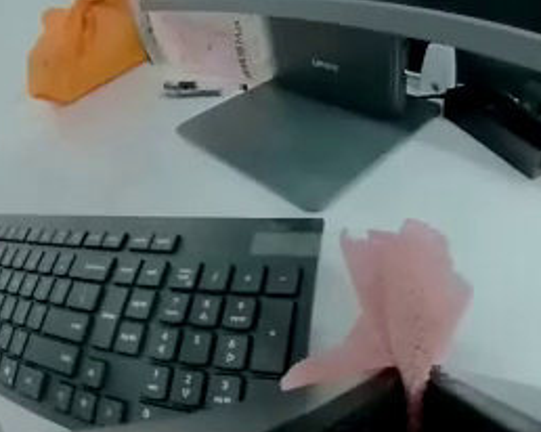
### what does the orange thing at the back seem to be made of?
it looks like it's made of soft fabric.

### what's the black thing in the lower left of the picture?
a computer keyboard

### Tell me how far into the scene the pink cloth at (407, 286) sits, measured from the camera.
Around 9.5 cm.

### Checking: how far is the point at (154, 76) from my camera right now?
Close to 54.4 cm.

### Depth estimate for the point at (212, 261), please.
Depth: 18.9 cm.

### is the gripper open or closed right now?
closed on something

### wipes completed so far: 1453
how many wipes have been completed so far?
1453 wipes have been completed so far.

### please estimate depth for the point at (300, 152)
Estimated at 27.0 cm.

